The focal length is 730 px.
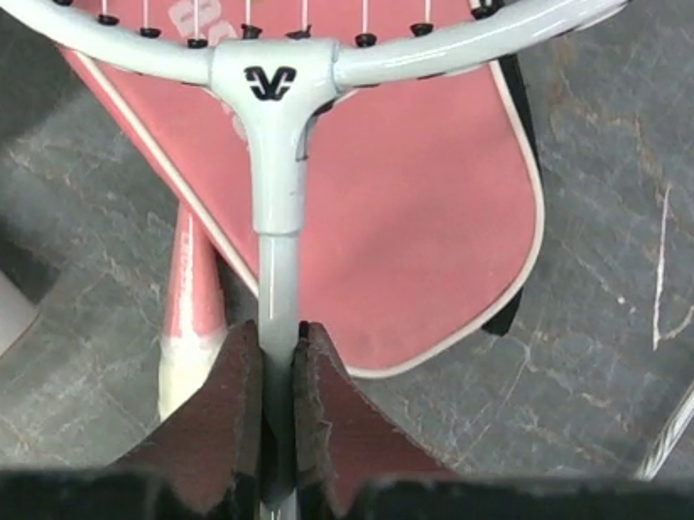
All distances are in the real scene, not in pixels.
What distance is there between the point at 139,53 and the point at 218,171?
110mm

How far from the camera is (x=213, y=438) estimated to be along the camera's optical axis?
86 millimetres

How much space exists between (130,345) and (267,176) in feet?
0.542

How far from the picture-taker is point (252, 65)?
112 millimetres

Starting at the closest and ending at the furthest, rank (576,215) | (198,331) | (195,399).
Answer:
(195,399) → (198,331) → (576,215)

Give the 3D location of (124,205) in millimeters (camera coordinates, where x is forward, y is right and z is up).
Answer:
(252, -79, 19)

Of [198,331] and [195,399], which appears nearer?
[195,399]

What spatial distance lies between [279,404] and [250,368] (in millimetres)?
15

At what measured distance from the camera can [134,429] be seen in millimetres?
268

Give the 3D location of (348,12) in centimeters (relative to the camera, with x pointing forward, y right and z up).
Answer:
(22.3, 0.0, 7.6)

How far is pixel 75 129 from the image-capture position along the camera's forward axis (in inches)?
9.56

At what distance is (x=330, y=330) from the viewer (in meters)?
0.249

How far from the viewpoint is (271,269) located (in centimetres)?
12.2

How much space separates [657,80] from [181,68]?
233 millimetres

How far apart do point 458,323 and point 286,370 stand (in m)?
0.150

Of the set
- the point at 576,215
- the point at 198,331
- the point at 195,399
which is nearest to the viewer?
the point at 195,399

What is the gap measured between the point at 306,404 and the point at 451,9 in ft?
0.554

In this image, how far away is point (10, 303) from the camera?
0.210 meters

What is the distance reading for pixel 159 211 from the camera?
0.255 m

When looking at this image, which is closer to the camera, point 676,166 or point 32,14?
point 32,14

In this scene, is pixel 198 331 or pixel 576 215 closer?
pixel 198 331

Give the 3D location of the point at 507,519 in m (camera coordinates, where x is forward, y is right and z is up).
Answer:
(0.034, 0.007, -0.012)

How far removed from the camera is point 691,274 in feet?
1.026
